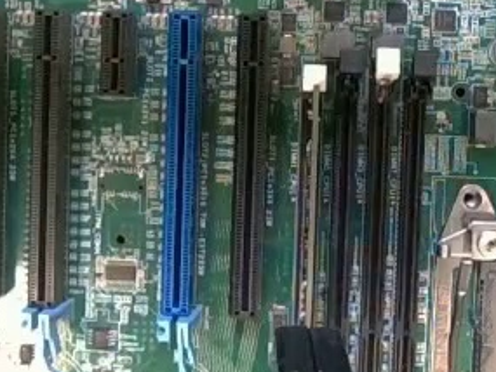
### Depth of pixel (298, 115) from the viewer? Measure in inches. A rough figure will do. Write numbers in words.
eight inches

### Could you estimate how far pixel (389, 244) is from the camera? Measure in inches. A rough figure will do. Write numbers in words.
eight inches

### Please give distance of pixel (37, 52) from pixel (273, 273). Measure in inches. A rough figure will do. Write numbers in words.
four inches

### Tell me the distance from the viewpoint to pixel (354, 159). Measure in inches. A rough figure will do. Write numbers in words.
eight inches

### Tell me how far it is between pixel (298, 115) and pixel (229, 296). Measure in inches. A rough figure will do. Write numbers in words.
two inches

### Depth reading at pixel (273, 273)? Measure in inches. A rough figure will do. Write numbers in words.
eight inches

